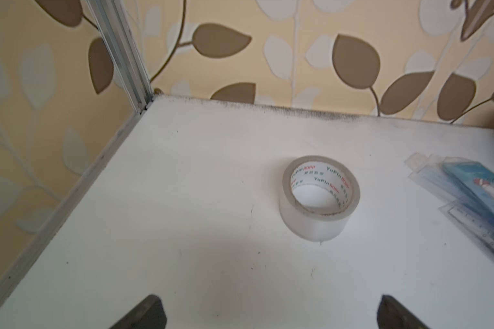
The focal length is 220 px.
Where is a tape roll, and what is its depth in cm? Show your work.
Position in the image: (320, 198)
Endpoints: (294, 232), (336, 161)
Apparent size = √((336 - 294)² + (232 - 161)²) = 82 px
Actual size ≈ 10.7 cm
Distance from the camera = focal length · actual size / apparent size = 220 · 10.7 / 82 = 28.7 cm
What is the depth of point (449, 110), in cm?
46.0
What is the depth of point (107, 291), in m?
0.228
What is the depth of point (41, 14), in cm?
25.4
